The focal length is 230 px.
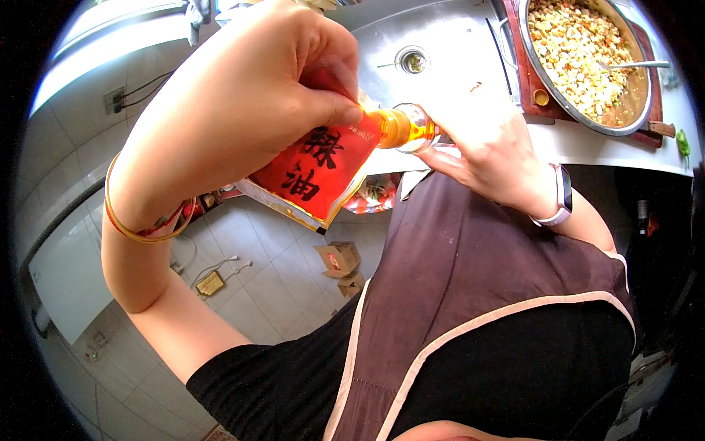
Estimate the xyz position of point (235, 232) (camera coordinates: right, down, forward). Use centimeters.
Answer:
(-81.0, 9.0, 131.1)

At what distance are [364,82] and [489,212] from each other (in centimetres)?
60.9

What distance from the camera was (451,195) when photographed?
299 mm

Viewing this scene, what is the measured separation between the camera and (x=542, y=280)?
14.3 cm

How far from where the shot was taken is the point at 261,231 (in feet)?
4.93

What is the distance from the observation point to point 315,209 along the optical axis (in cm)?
14.3

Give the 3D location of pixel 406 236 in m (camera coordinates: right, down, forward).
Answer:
(0.059, 0.022, 0.285)

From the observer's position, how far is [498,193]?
16.0 cm

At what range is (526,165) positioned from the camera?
0.14 meters

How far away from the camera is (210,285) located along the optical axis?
110.3 centimetres

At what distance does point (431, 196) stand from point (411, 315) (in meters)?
0.19

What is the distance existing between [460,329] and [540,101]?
1.258 ft

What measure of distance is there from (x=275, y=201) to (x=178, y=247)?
126.8 centimetres

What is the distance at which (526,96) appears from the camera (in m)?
0.27

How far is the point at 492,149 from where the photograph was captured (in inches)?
5.13

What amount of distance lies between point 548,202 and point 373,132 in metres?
0.16

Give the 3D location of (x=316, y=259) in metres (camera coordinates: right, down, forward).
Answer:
(-0.375, 0.348, 1.900)

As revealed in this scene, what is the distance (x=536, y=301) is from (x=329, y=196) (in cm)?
18.5
